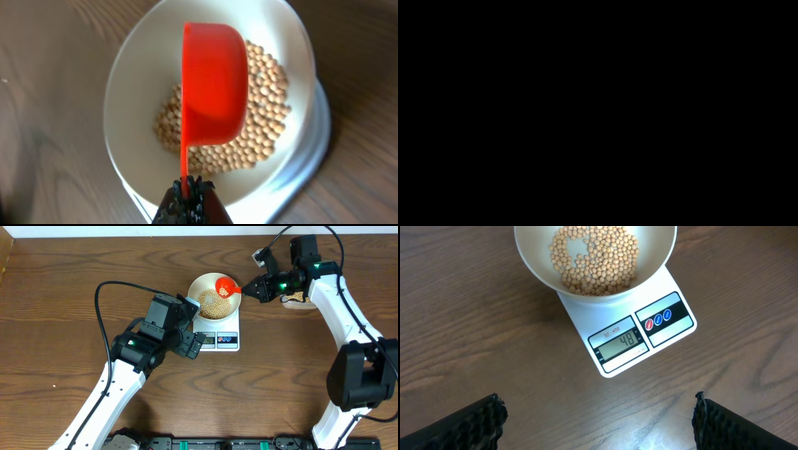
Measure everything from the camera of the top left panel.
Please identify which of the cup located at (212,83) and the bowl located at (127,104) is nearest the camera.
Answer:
cup
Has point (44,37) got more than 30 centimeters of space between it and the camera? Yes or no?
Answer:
Yes
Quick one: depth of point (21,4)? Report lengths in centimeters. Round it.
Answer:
63
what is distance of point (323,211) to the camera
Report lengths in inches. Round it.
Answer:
9
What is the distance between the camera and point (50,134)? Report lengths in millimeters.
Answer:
448
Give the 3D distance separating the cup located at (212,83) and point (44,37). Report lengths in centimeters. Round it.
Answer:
54
